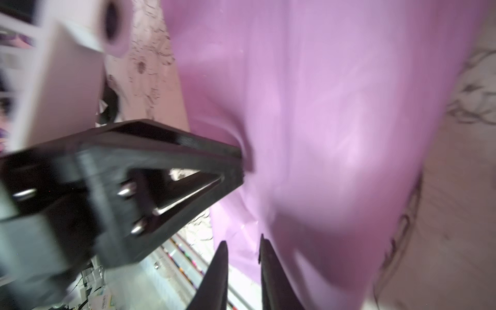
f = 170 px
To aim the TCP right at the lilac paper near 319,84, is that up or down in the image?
up
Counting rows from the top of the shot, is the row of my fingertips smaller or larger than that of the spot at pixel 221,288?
smaller
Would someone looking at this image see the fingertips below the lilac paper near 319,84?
yes
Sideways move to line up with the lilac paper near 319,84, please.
0.031m right
